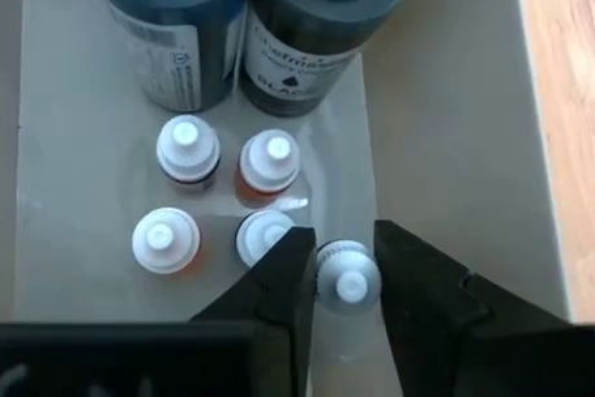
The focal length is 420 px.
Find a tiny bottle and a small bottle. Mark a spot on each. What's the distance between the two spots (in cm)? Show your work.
Tiny bottle: pixel (265, 226), depth ≈ 11.8 cm
Small bottle: pixel (187, 142), depth ≈ 10.8 cm
Gap in the image plane ≈ 3.0 cm
Depth gap = 11.8 − 10.8 = 1.0 cm
Distance = √(gap in the image plane² + depth gap²) = √(3.0² + 1.0²) = 3.2 cm
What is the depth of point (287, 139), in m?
0.114
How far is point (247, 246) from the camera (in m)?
0.118
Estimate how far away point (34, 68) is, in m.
0.143
